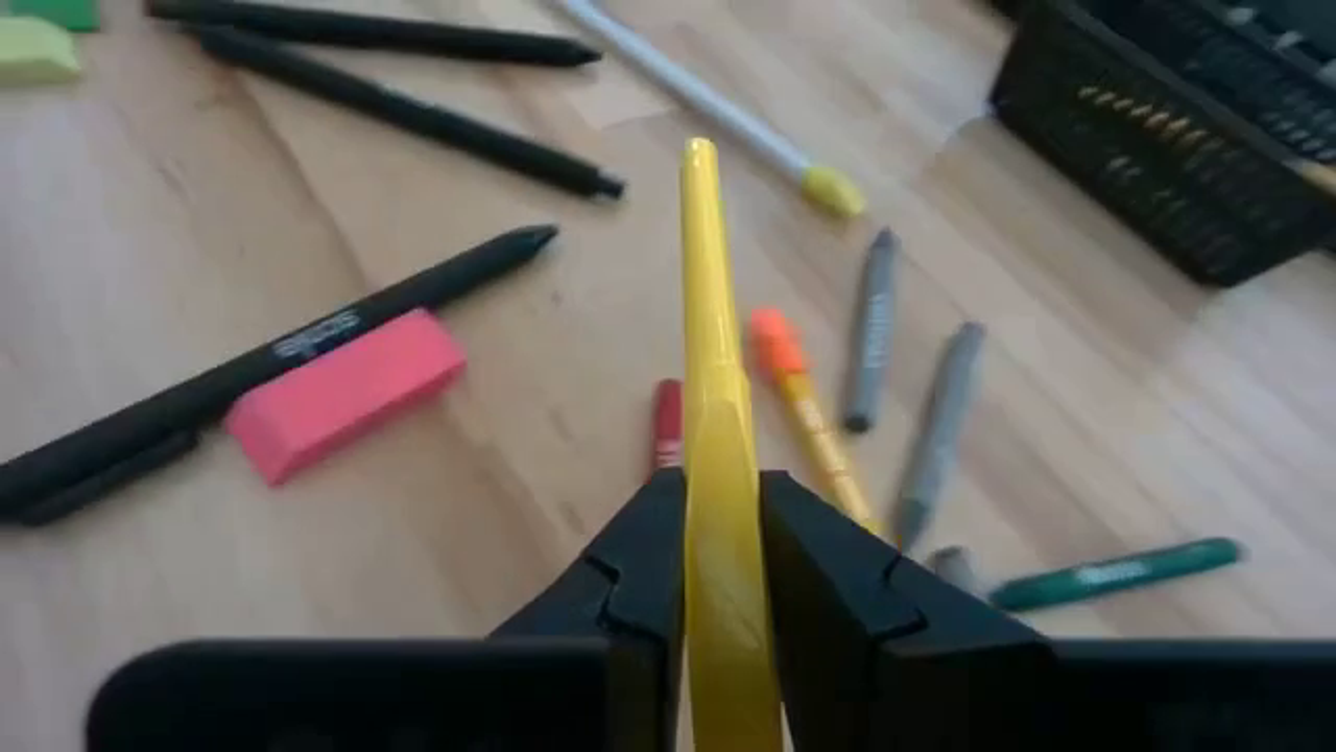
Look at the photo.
Input: Which object lies further away from the lens, the black pen seen at (x=72, y=471) or the long yellow pencil seen at (x=731, y=665)?
Output: The black pen is further away.
Input: What's the overall length of the pink eraser?
Output: It comes to about 5.0 cm.
